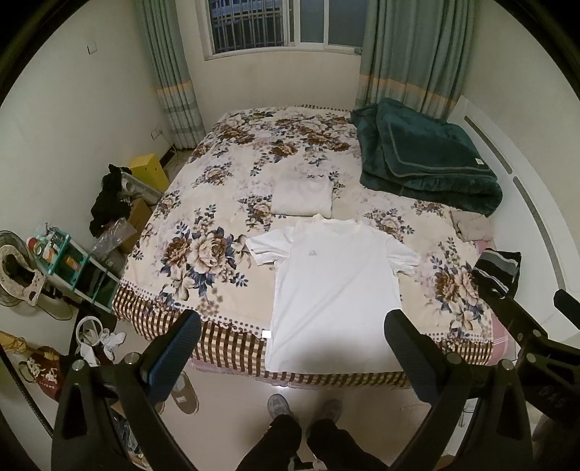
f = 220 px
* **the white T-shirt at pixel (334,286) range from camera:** 0.71 metres
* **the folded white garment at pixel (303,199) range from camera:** 0.86 metres
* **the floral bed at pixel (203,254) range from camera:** 0.80 metres
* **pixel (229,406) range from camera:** 0.86 metres
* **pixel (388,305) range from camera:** 0.67 metres
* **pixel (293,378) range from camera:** 0.61 metres
